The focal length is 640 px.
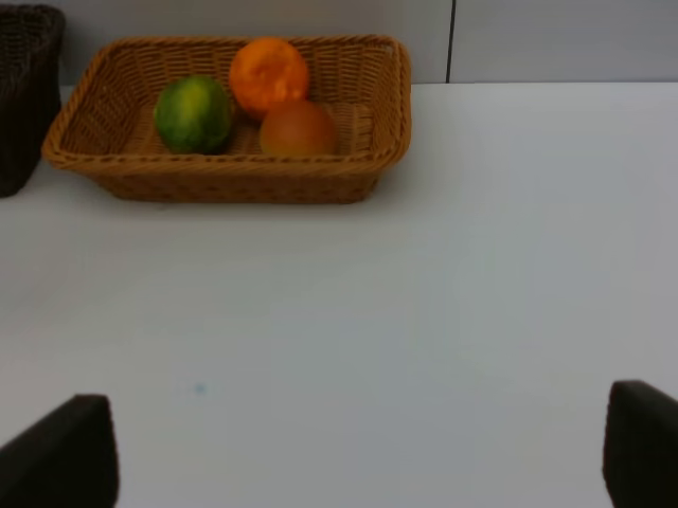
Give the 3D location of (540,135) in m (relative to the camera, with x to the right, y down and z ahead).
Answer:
(0.177, -0.106, 0.556)

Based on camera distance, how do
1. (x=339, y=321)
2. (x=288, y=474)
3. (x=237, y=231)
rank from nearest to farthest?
(x=288, y=474)
(x=339, y=321)
(x=237, y=231)

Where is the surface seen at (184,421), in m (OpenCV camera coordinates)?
(-0.092, 0.099, 0.390)

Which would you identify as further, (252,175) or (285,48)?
(285,48)

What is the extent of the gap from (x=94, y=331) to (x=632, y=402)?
0.40 metres

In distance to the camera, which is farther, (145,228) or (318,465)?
(145,228)

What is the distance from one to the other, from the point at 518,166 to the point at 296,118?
0.19 metres

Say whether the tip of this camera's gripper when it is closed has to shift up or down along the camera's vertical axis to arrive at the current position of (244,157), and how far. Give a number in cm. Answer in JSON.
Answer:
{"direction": "up", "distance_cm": 10.4}

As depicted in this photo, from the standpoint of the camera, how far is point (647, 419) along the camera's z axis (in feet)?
0.34

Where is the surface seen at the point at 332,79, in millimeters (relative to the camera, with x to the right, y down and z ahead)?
(-4, -162, 581)

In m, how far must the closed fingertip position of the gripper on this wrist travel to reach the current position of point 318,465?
0.26

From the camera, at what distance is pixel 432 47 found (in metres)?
0.59

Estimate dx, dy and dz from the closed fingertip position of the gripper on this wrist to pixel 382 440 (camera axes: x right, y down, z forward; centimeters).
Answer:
(2.2, 7.5, 25.3)

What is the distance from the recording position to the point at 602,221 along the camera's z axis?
1.577 ft

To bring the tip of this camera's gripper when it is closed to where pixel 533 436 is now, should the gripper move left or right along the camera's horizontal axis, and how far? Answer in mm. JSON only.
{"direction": "right", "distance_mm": 108}

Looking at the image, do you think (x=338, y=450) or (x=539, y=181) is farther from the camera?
(x=539, y=181)

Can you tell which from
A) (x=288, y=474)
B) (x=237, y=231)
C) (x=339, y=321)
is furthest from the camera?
(x=237, y=231)

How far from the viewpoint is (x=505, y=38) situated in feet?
1.91

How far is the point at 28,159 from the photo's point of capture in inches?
21.21

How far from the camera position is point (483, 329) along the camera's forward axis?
1.380 ft

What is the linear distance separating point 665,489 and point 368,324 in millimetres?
333

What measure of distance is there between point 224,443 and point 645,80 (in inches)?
19.70

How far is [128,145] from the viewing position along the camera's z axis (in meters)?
0.57

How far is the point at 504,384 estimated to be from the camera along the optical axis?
39.2 centimetres

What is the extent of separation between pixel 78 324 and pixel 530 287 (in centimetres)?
31.4

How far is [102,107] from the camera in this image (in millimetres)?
548

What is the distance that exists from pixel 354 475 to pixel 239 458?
67mm
